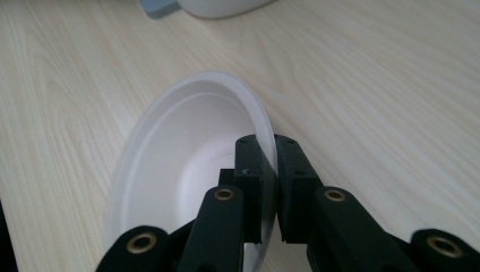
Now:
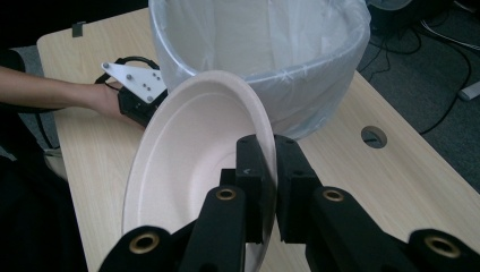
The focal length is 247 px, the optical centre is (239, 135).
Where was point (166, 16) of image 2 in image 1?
out of view
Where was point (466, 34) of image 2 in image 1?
out of view
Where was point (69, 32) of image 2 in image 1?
out of view
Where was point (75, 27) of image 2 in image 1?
out of view
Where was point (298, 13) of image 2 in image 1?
out of view
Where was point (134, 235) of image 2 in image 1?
on the gripper
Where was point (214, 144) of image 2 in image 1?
moved
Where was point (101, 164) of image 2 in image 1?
[17, 45]
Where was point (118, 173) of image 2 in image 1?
[43, 52]
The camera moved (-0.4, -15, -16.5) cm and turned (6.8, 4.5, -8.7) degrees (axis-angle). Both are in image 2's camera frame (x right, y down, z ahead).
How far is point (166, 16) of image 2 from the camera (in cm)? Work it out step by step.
In image 1: out of view, so can't triangulate
Depth ≈ 25.3 cm
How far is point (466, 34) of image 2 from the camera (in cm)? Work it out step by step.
In image 1: out of view, so can't triangulate
Depth ≈ 167.5 cm
